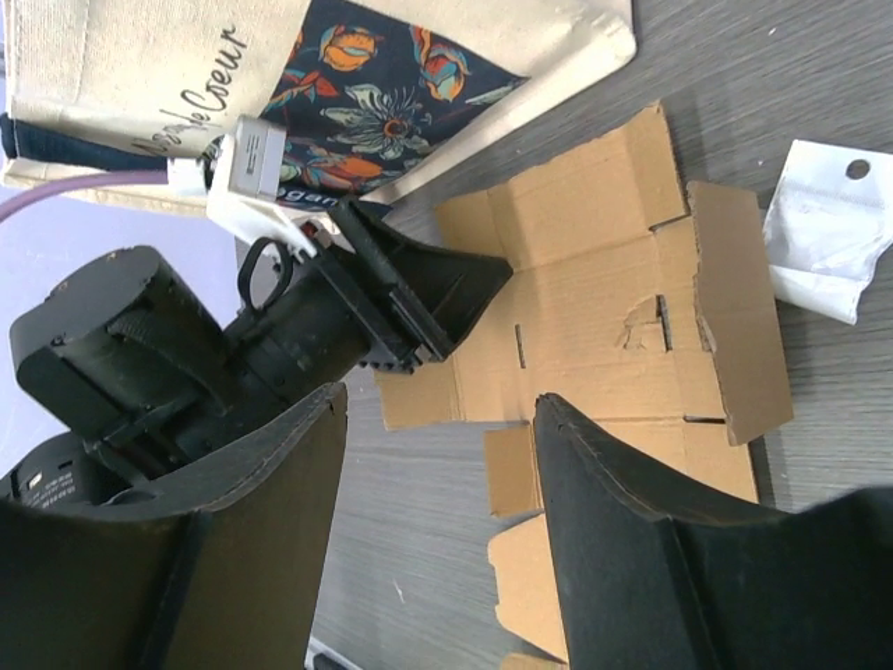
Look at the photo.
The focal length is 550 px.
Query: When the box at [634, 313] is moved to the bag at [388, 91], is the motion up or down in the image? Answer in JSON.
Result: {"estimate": "up"}
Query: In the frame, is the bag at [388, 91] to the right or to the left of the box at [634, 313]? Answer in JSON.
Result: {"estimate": "left"}
